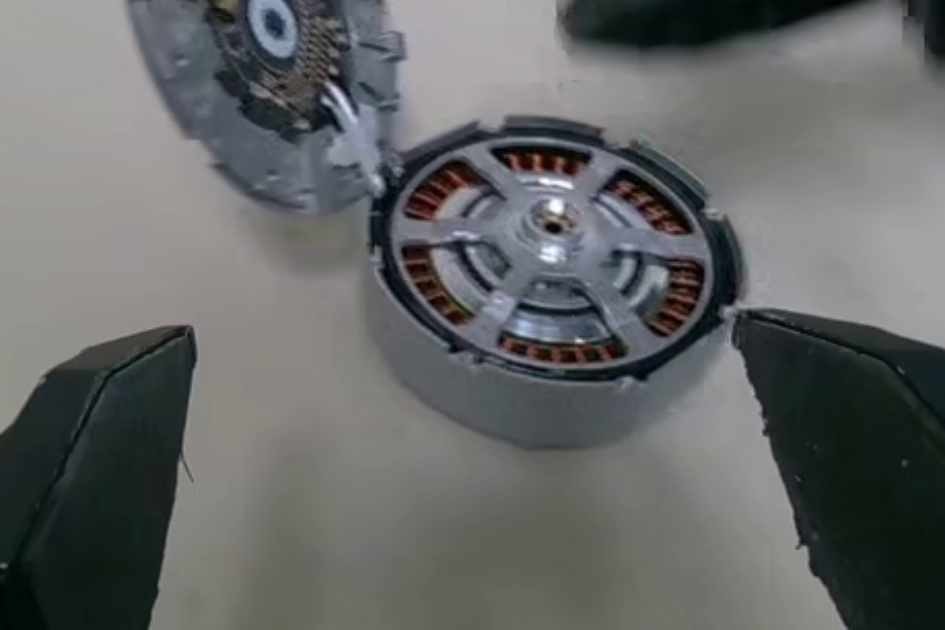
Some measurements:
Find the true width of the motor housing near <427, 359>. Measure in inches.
Looks like 3.1 in.

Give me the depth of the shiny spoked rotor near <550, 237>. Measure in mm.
Somewhere near 180 mm.

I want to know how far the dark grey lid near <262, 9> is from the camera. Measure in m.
Its depth is about 0.173 m.

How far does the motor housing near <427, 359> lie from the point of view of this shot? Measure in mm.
Depth: 165 mm.

